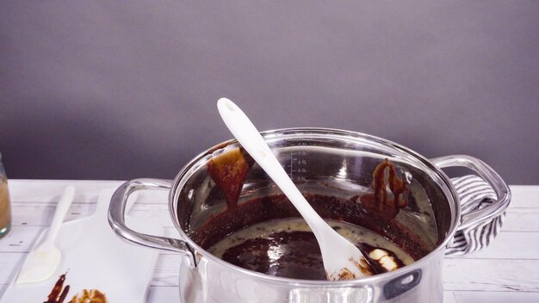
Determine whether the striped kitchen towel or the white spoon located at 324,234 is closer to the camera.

The white spoon

